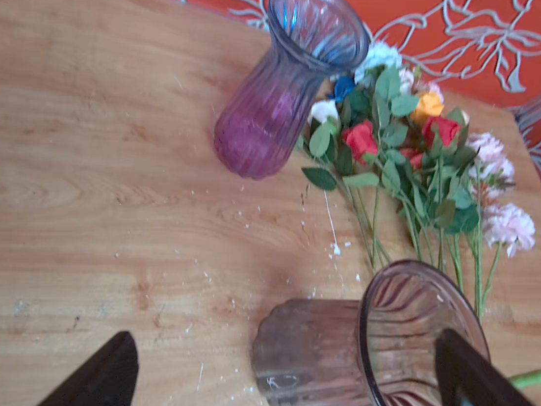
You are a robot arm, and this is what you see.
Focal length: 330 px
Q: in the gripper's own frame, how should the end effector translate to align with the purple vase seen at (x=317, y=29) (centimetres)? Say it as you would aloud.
Four centimetres right, then five centimetres up
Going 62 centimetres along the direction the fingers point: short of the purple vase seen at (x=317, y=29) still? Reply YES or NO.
NO
